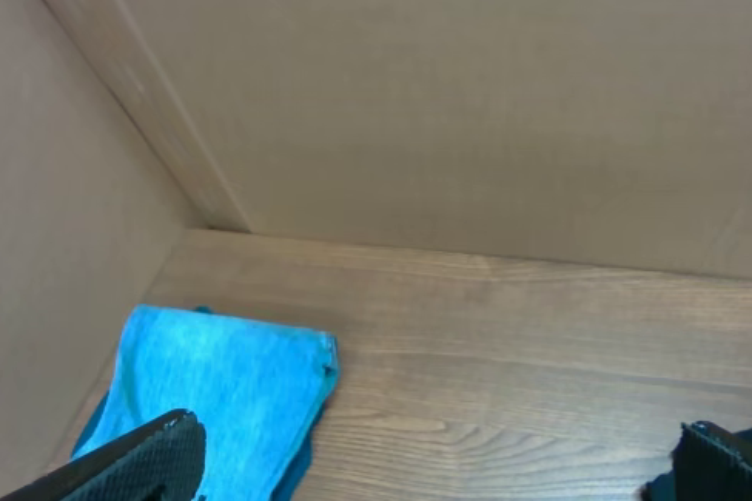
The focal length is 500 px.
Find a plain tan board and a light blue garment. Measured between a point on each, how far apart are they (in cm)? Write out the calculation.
Plain tan board: at (70, 211), depth ≈ 60.1 cm
Light blue garment: at (235, 369), depth ≈ 56.1 cm
Difference in the image plane ≈ 28.4 cm
Depth difference = 60.1 - 56.1 = 4.0 cm
Straight-line distance = sqrt(difference in the image plane^2 + depth difference^2) = sqrt(28.4^2 + 4.0^2) = 28.7 cm
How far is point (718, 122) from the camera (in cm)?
50.7
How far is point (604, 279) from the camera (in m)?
0.713
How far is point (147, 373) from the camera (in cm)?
56.1
